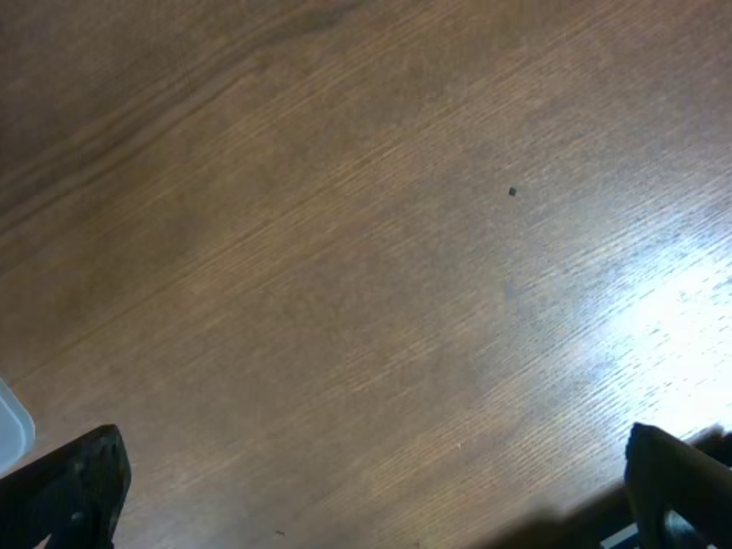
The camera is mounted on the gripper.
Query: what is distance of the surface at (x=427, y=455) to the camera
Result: 29.1 cm
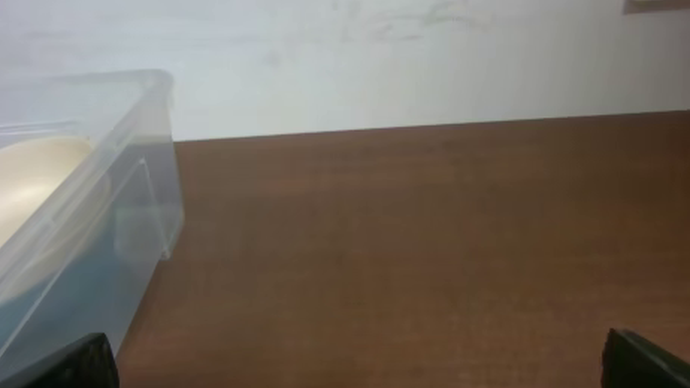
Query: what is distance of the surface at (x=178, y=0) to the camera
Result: 54.0 cm
